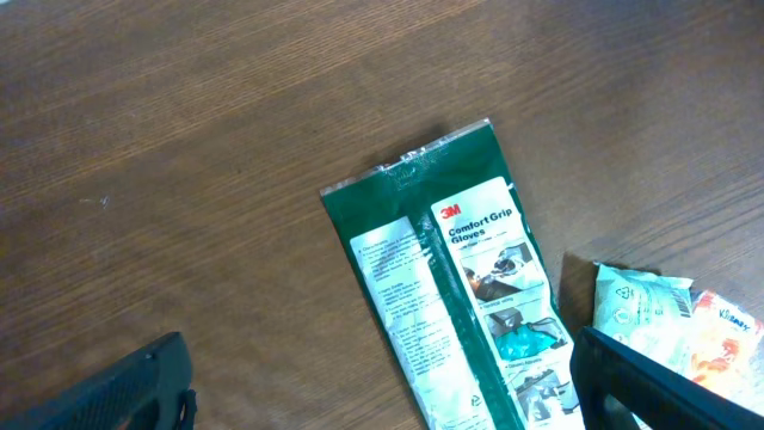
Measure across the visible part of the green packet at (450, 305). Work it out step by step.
Physical size ≈ 13.3 cm
Endpoints: (383, 331), (544, 269)
Size in the image = √((544 − 383)² + (331 − 269)²) = 173 px
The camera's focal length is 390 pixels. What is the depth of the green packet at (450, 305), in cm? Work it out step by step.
Distance from the camera = focal length × physical size / size in the image = 390 × 13.3 / 173 = 30.0 cm
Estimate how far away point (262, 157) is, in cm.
31.1
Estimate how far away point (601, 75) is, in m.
0.335
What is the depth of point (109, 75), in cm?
30.3
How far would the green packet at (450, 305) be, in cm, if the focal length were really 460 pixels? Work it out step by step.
Distance from the camera = focal length × physical size / size in the image = 460 × 13.3 / 173 = 35.4 cm
